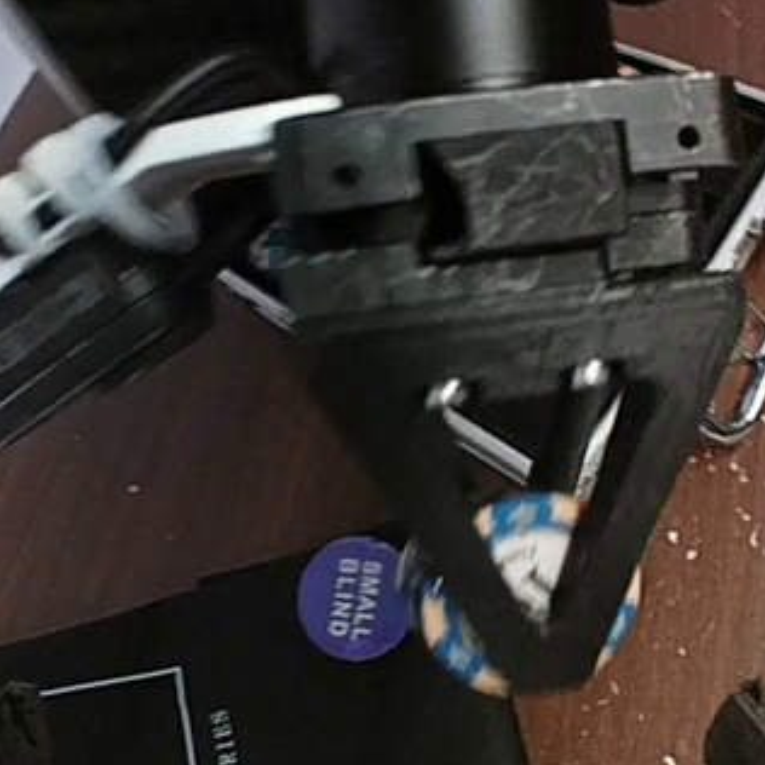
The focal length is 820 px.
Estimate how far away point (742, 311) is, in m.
0.12
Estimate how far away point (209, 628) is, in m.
0.32
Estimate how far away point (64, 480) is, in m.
0.40
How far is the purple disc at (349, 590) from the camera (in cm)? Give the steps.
True size ≈ 4.6 cm
Edge pixels: (339, 541), (365, 660)
Size in the image = sqrt((365 - 339)^2 + (660 - 541)^2) = 122 px
Depth = focal length * true size / size in the image = 820 * 4.6 / 122 = 30.9 cm
